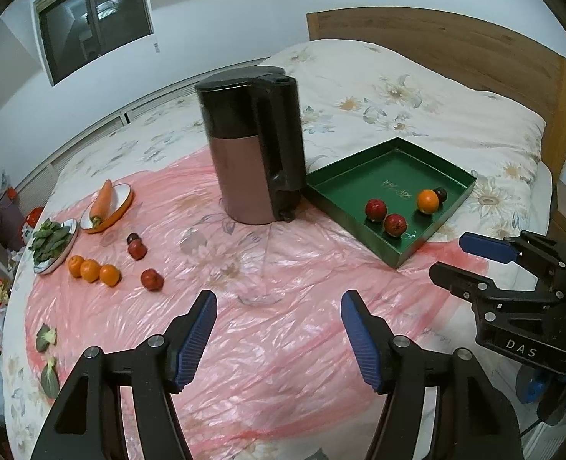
**Question:** In this picture, how far from the camera is the green tray at (454, 176)? Tell me briefly.
**Answer:** 39.4 centimetres, roughly.

**Question:** What depth would a depth sensor at the camera report for the orange-rimmed plate at (121, 198)? Answer in a sentence.
**Answer:** It's 48.5 centimetres away.

**Question:** Please estimate how far the green tray at (454, 176) lies from the orange-rimmed plate at (121, 198). Tell me briefly.
**Answer:** Roughly 77.5 centimetres.

**Question:** What's the range from the camera to the dark plum at (132, 237)? Tell me briefly.
**Answer:** Roughly 36.5 centimetres.

